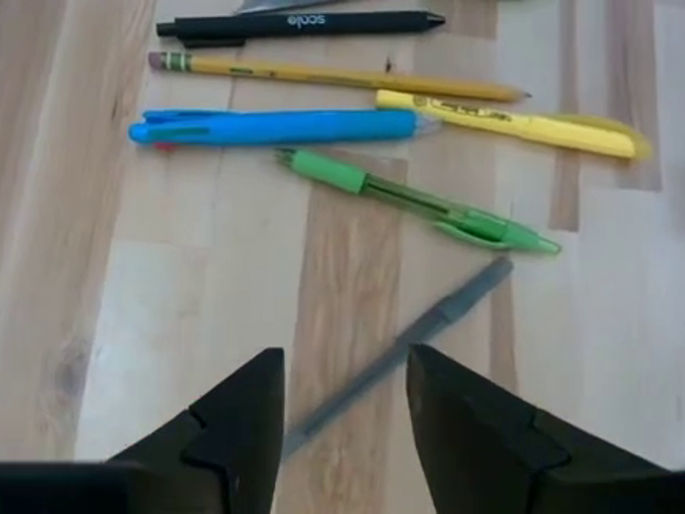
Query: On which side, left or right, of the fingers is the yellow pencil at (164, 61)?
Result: left
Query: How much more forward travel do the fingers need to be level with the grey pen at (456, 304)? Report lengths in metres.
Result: 0.118m
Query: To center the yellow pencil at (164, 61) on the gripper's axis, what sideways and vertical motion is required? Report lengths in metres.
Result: left by 0.078m; up by 0.074m
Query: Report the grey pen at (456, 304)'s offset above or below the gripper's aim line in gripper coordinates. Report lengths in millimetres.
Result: down by 33mm
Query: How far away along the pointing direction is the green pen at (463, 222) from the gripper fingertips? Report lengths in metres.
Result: 0.134m
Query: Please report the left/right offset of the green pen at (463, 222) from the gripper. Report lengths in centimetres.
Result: right by 6.4cm
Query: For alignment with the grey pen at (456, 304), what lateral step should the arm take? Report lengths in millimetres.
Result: right by 60mm
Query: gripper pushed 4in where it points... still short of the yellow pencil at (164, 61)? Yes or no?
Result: yes
